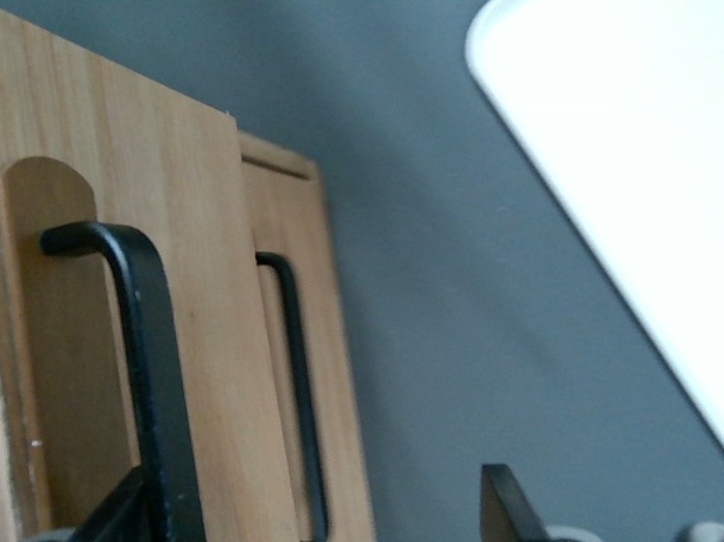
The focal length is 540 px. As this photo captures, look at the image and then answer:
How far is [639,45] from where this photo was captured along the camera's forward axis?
1.114 ft

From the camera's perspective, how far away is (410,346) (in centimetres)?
40.0

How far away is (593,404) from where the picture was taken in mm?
351

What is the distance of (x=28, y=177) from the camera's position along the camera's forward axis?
0.529 feet

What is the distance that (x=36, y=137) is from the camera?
17.3 cm

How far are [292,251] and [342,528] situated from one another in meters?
0.19

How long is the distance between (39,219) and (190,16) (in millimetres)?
381

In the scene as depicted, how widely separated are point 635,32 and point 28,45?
333 mm

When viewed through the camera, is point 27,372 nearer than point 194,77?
Yes

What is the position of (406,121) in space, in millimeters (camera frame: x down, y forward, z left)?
(-109, 399, -33)

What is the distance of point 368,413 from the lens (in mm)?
414

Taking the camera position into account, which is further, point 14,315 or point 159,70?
point 159,70

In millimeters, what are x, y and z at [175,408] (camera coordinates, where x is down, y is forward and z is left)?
(34, 131, 46)

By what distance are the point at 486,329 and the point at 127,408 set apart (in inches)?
10.30

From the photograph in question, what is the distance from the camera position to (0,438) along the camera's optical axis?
0.442ft

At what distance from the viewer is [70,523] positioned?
0.477ft

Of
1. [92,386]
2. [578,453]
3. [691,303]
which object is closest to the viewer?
[92,386]

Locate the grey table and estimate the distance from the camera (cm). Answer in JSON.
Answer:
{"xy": [442, 305], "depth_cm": 39.0}
